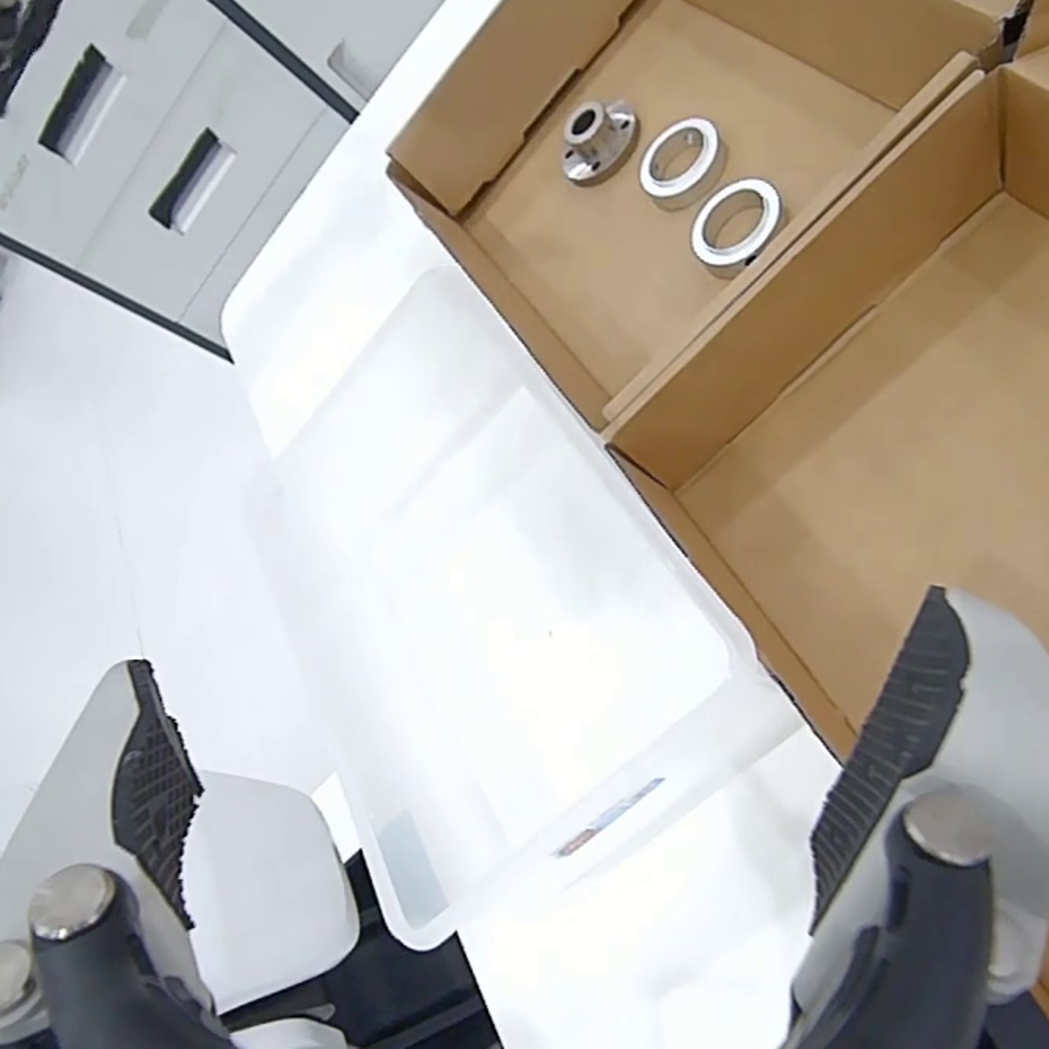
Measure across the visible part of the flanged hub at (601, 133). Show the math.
Actual size ≈ 5.0 cm
Opposite edges: (599, 182), (603, 103)
Size in pixels = √((603 − 599)² + (182 − 103)²) = 79 px
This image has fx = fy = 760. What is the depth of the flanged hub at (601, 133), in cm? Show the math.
Depth = focal length × actual size ÷ size in pixels = 760 × 5.0 ÷ 79 = 48.1 cm
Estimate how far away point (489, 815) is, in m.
0.426
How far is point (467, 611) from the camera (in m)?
0.470
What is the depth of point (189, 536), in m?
2.181
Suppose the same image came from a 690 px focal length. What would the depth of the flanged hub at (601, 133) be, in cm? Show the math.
Depth = focal length × actual size ÷ size in pixels = 690 × 5.0 ÷ 79 = 43.7 cm
